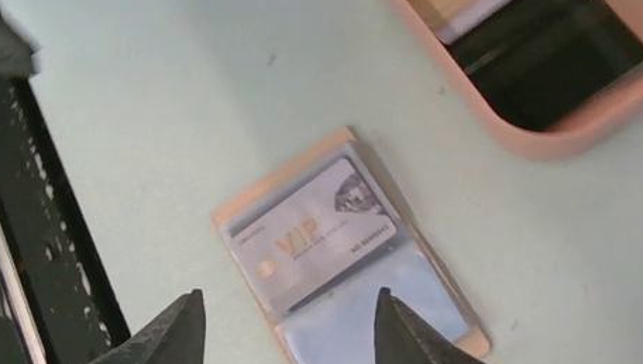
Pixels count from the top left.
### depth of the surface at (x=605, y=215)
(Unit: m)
0.334

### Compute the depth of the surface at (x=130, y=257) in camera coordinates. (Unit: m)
0.401

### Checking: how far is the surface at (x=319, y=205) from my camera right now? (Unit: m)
0.356

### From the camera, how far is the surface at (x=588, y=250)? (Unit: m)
0.331

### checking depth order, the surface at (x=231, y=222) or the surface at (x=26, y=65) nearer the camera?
surface at (x=26, y=65)

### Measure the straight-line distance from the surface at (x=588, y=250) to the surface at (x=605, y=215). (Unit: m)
0.021

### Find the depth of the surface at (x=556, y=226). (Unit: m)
0.339

